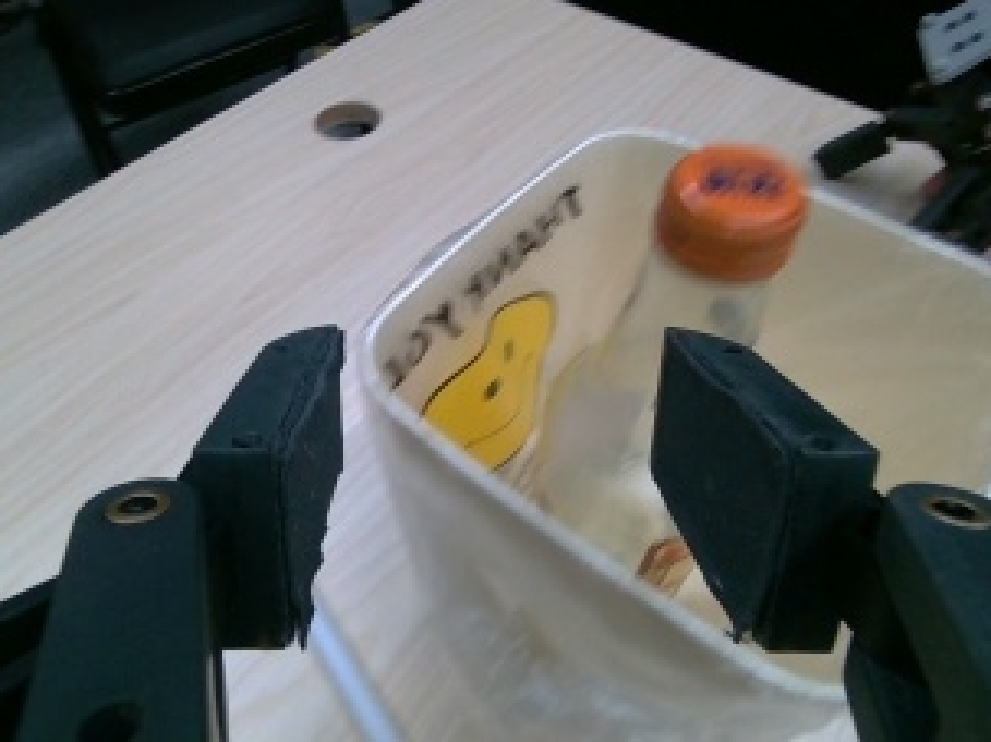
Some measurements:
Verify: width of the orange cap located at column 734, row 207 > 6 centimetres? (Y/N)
N
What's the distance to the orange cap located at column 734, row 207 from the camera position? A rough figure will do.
Approx. 13 centimetres
